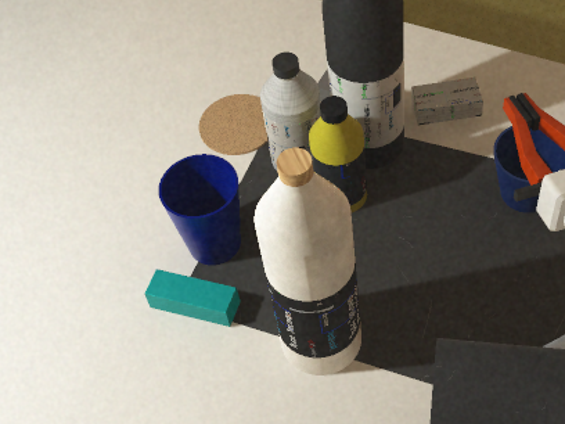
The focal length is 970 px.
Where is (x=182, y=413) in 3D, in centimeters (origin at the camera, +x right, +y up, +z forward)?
(-10.5, -21.1, 103.5)

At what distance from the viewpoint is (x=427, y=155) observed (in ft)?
3.933

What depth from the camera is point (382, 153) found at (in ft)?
3.855

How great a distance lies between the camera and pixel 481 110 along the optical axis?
1.217m

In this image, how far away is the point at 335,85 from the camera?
1.100 meters

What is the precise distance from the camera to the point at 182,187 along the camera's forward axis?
43.73 inches

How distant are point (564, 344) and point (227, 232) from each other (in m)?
0.538

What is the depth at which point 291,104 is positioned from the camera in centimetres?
109.9

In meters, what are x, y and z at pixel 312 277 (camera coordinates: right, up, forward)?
(0.027, -0.059, 0.884)

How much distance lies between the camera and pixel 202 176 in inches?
43.81

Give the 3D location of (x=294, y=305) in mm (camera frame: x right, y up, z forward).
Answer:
(11, -89, 930)

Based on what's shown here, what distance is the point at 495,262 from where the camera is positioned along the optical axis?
1100mm

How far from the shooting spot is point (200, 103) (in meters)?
1.291
